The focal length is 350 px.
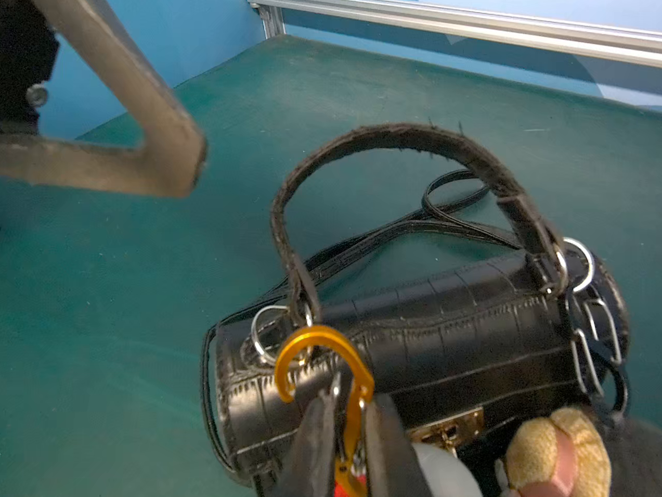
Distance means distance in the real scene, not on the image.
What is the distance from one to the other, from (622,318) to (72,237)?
0.50 m

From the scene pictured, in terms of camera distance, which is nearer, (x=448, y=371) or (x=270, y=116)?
(x=448, y=371)

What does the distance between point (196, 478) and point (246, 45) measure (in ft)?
2.52

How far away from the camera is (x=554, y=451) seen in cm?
13.6

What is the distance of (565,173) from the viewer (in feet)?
1.34

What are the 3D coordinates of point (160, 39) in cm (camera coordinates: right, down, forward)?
(-30.8, -35.3, 62.0)

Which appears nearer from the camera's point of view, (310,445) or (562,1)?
(310,445)

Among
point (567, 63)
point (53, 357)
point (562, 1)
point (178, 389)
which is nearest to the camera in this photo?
point (178, 389)

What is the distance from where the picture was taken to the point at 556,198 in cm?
38.4

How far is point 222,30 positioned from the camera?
703 millimetres

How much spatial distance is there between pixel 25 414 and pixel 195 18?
64.8 centimetres

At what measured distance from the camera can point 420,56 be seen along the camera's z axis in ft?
2.05

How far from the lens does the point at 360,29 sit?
2.182 ft

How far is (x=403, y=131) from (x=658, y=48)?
1.643ft

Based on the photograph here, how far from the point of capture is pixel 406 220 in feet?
1.19

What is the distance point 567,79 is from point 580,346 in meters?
0.53

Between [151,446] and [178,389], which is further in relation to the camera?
[178,389]

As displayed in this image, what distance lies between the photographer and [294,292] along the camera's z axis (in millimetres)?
135

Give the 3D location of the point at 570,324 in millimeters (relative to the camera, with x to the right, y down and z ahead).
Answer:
(98, 29, 143)

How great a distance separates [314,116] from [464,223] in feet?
1.02

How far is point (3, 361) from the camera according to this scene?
1.023ft

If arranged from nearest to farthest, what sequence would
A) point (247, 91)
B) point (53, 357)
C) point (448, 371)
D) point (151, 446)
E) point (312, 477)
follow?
point (312, 477) → point (448, 371) → point (151, 446) → point (53, 357) → point (247, 91)

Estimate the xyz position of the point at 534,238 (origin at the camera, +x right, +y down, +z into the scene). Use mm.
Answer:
(85, -4, 145)
